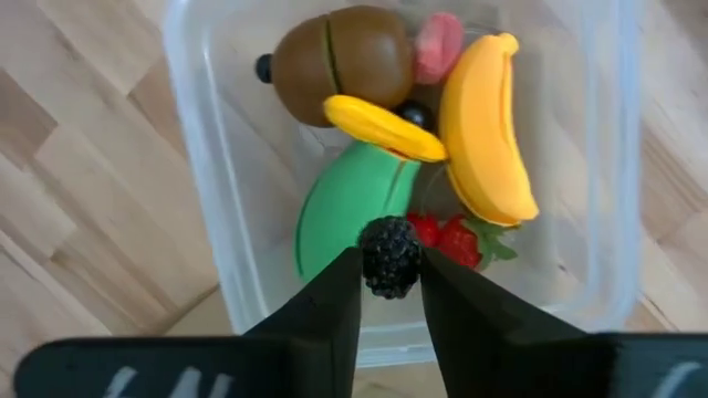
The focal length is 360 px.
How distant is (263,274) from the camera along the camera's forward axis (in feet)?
0.757

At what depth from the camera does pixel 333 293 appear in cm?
7.4

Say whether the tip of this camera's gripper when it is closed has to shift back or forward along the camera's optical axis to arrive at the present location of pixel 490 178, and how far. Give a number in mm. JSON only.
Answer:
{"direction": "forward", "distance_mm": 64}

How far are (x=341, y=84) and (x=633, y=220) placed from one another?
0.619 ft

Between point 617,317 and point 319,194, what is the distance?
203 millimetres

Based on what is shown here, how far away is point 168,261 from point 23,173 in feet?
0.358

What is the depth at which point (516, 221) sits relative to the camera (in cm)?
18.7

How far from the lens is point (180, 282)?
9.56 inches

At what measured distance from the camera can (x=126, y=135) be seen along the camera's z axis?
223 millimetres

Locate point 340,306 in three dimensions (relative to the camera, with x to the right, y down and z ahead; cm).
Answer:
(-0.4, 2.0, 6.9)

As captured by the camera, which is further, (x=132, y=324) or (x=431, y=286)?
(x=132, y=324)

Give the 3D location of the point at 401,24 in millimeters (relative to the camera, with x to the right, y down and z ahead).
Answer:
(18, -79, 162)

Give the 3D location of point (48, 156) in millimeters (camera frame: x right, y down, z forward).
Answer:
(-202, -28, 229)

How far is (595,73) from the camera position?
194 mm

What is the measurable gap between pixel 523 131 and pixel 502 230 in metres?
0.058

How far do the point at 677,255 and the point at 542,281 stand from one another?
0.081 metres

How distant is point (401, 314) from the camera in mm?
234

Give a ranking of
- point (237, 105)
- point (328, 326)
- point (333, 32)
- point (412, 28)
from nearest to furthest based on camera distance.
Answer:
point (328, 326) → point (333, 32) → point (412, 28) → point (237, 105)

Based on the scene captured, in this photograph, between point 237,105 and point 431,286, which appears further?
point 237,105

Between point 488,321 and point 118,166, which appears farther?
point 118,166

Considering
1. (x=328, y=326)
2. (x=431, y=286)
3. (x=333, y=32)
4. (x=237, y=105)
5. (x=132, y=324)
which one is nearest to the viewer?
(x=328, y=326)

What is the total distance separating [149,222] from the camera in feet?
0.771

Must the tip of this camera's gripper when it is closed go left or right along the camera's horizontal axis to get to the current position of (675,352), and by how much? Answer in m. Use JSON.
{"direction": "right", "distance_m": 0.021}

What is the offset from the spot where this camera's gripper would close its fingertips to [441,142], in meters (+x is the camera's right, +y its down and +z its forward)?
(0.029, -0.047, 0.068)

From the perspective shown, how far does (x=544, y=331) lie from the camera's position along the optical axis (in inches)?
2.30

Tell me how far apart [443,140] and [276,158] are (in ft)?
0.334

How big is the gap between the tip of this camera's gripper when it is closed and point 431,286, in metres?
0.020
